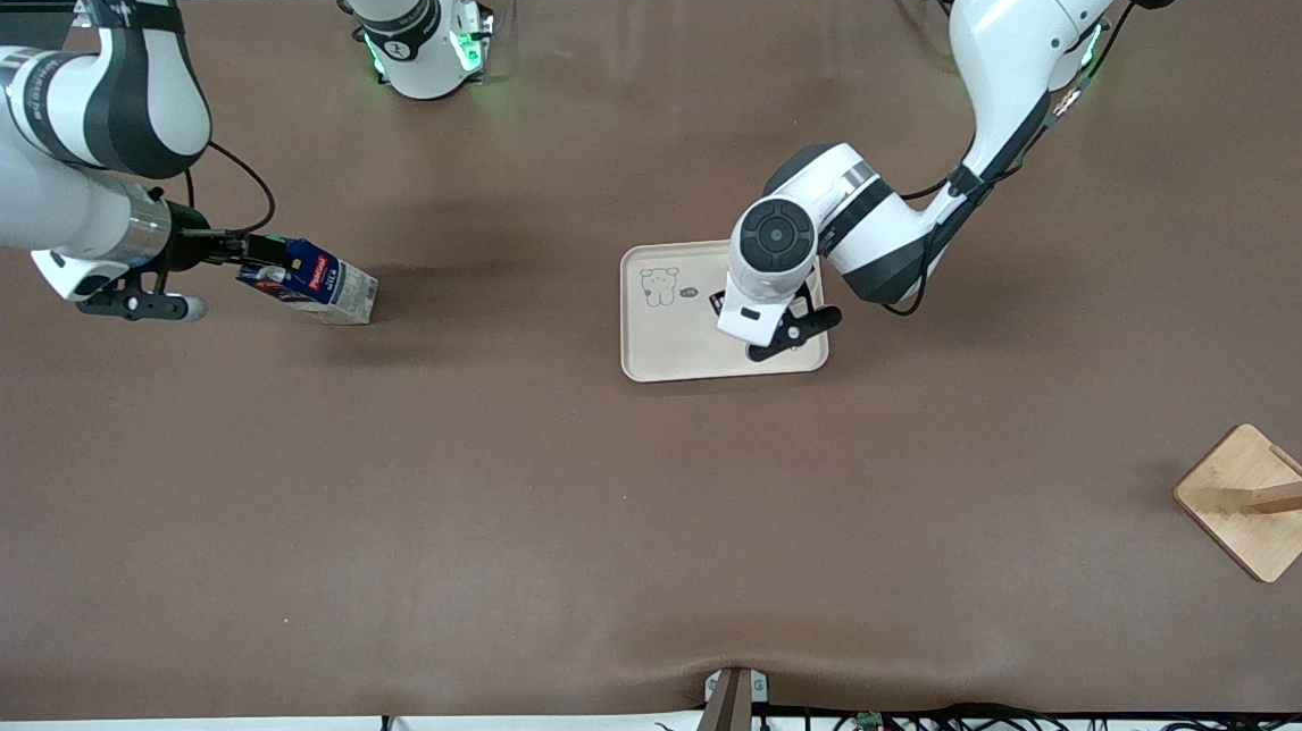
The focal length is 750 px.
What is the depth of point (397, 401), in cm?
110.1
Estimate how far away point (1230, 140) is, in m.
1.23
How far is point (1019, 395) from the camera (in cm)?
108.1
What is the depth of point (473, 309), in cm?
114.7
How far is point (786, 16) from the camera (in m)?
1.32
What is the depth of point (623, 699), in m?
0.94
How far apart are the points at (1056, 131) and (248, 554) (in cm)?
137.2
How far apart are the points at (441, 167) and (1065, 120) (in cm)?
103.2
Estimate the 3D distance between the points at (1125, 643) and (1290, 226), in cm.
70.8
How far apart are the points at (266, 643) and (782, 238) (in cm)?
87.7
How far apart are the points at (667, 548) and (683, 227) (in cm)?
49.0
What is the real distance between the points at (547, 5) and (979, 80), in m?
0.95
